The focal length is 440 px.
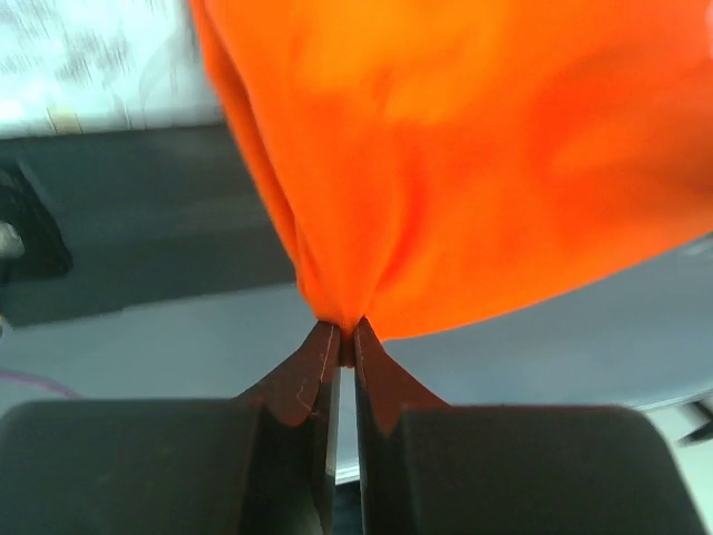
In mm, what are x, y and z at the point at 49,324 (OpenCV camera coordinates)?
(-191, 34, 277)

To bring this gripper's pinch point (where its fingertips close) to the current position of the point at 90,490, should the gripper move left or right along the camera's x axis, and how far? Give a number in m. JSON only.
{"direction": "left", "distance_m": 0.016}

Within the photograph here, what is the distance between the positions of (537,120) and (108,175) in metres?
0.209

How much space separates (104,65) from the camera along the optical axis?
0.580ft

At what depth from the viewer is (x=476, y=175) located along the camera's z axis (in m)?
0.209

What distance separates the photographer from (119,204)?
0.225 m

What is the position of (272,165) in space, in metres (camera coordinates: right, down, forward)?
(-0.030, -0.042, 0.172)

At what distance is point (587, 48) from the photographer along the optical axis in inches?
7.74

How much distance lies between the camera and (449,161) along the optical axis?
206mm

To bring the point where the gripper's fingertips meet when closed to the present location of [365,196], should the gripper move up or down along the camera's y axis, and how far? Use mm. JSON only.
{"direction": "up", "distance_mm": 50}

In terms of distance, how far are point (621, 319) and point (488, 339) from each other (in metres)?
0.152

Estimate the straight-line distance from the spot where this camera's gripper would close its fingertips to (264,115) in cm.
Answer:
8.5

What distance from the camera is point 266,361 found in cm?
36.3

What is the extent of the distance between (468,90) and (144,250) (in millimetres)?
193

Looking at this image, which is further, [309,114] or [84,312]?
[84,312]

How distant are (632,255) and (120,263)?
0.908ft

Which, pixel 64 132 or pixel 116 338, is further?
pixel 116 338

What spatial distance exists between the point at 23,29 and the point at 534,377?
0.466 meters

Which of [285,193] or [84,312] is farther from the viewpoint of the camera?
[84,312]

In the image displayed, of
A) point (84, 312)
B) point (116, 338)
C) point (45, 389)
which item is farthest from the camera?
point (45, 389)

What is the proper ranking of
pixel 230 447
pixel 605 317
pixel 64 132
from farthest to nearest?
pixel 605 317 → pixel 64 132 → pixel 230 447

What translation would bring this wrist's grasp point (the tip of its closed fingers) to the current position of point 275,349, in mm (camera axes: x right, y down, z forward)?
(-57, 45, 203)

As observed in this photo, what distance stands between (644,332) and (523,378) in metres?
0.146

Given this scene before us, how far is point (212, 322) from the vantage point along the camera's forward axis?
311mm

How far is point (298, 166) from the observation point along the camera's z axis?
0.173 metres

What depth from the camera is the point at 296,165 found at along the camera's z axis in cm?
17.3

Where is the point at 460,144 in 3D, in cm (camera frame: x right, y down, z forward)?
(5.3, -6.0, 20.5)
